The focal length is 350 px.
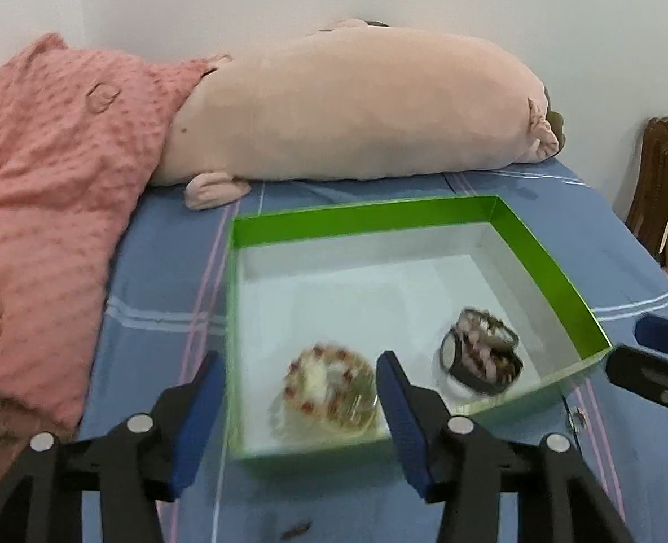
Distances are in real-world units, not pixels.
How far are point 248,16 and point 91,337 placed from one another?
22.73 inches

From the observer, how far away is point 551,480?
5.6cm

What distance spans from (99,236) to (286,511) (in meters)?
0.328

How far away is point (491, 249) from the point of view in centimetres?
35.8

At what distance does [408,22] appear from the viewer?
52.4 cm

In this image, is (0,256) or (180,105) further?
(180,105)

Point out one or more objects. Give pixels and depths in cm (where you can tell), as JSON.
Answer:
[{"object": "light beaded bracelet", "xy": [333, 388]}, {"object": "green-walled box", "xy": [547, 272], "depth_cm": 27.2}, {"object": "pink dotted blanket", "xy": [17, 182], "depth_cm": 23.1}, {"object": "pink plush toy", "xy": [355, 109], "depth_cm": 40.0}, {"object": "blue striped bed sheet", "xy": [163, 272], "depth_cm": 34.1}]

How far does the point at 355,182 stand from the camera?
0.470 meters

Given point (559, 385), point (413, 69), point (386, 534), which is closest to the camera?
point (386, 534)

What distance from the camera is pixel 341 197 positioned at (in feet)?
1.445

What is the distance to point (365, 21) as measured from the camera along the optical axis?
0.507 meters

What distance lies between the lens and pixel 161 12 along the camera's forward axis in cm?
44.6

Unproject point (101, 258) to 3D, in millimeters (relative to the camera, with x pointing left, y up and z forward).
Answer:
(242, 13, 305)

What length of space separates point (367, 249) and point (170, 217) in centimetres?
26.1

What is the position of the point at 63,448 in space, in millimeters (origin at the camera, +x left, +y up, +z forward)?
(64, -44, 56)

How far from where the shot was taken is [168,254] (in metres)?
0.364

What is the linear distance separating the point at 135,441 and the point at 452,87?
49.3 cm

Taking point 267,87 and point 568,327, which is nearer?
point 568,327
